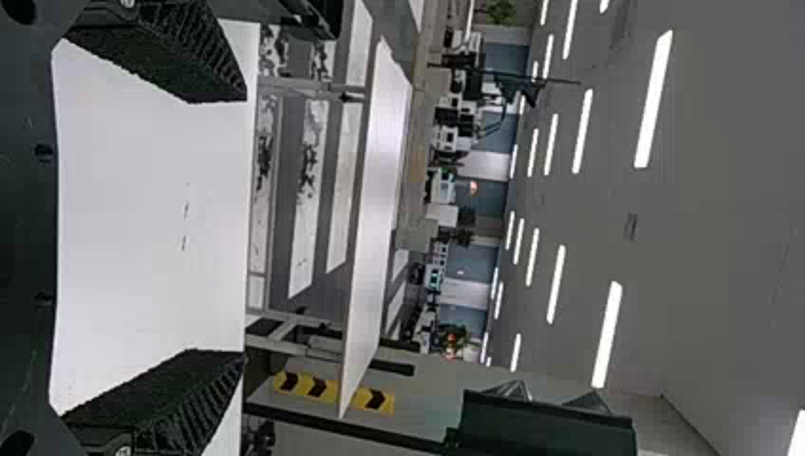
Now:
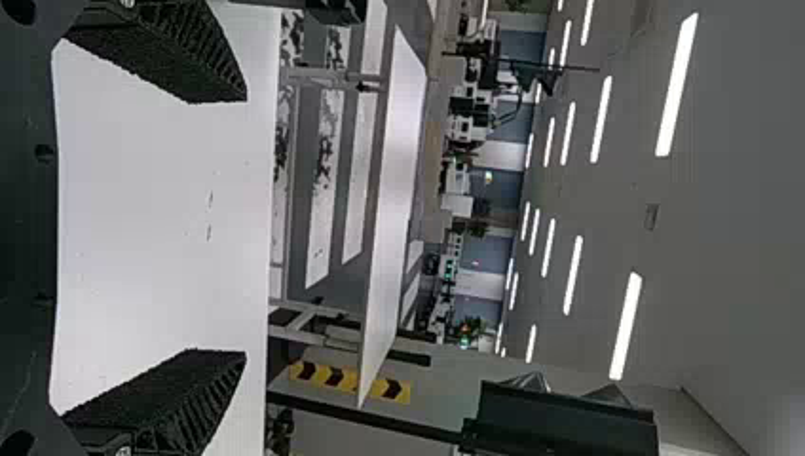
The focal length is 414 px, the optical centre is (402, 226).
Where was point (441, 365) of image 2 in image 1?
[425, 375]
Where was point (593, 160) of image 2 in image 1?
[575, 171]
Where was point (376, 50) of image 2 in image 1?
[362, 60]
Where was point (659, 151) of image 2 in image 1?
[638, 162]
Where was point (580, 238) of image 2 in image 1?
[562, 247]
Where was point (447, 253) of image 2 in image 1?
[432, 262]
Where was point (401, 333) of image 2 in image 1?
[385, 342]
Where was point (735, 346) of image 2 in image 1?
[711, 353]
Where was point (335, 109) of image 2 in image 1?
[319, 119]
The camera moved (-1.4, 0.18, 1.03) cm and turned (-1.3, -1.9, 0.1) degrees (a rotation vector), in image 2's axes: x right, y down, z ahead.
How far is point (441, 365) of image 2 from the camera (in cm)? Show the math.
In image 1: (425, 375)
Lens distortion: small
Without the rotation = (425, 375) rotated by (1.3, 1.9, -0.1) degrees = (439, 365)
Disparity in x = 439 - 441 = -2 px, too small to triangulate
Depth ≈ 289.5 cm
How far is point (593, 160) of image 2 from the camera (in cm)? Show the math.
In image 1: (575, 171)
Lens distortion: small
Without the rotation = (575, 171) rotated by (1.3, 1.9, -0.1) degrees = (592, 160)
Disparity in x = 592 - 593 = -1 px, too small to triangulate
Depth ≈ 632.0 cm
